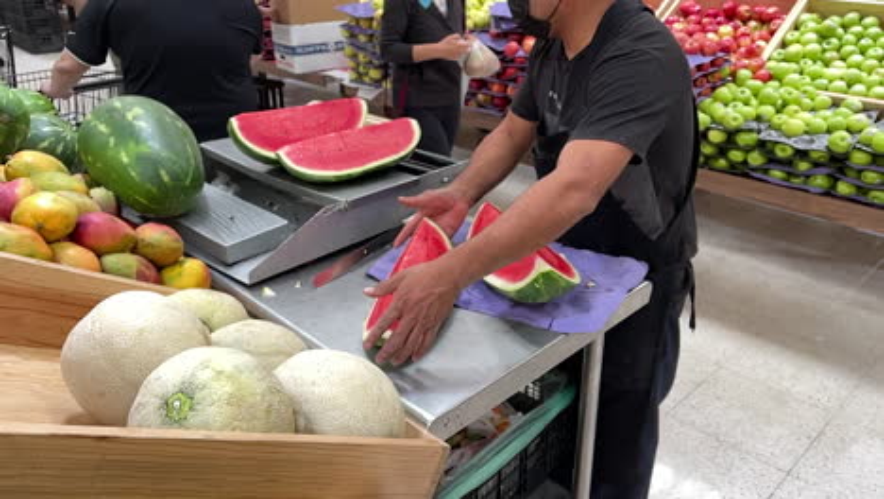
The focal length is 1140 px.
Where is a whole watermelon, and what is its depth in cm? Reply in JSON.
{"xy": [142, 155], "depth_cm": 218.1}
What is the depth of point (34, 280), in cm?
185.5
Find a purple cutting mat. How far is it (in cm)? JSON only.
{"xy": [560, 310], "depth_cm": 206.1}
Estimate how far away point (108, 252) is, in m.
2.017
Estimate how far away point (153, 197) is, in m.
2.165
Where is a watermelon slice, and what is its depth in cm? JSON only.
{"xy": [352, 152], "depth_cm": 240.6}
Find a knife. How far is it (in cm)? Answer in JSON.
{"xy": [356, 258], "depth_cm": 224.8}
